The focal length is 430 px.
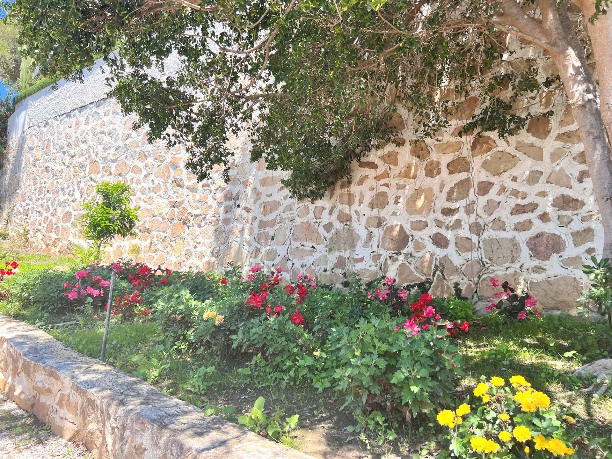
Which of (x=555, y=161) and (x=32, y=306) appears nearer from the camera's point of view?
(x=555, y=161)

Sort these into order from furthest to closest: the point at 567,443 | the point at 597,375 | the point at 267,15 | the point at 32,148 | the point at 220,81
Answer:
the point at 32,148, the point at 220,81, the point at 267,15, the point at 597,375, the point at 567,443

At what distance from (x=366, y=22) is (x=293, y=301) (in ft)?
6.68

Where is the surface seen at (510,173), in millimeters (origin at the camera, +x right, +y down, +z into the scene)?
(1810, -492, 3805)

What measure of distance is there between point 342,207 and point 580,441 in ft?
11.6

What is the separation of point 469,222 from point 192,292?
108 inches

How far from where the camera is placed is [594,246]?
328cm

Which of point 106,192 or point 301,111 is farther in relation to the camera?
point 106,192

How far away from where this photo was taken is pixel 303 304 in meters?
3.41

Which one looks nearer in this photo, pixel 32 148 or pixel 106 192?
pixel 106 192

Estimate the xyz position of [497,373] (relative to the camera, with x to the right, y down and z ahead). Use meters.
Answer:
(1.12, 0.84, 2.52)

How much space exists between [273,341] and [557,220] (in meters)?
2.51

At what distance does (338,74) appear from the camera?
9.82 ft

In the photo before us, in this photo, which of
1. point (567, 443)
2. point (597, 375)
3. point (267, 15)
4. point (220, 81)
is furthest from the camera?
point (220, 81)

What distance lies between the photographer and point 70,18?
318 cm

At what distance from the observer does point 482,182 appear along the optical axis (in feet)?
13.0

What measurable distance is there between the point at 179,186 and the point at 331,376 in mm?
5268

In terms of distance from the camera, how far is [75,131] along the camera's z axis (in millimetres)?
8938

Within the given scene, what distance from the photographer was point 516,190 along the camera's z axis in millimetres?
3758

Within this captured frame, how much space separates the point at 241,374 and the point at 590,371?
2025mm

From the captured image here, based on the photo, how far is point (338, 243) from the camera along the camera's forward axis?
5.04 metres

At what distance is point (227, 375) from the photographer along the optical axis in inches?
108

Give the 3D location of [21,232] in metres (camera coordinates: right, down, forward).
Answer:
(-6.62, 0.08, 10.00)
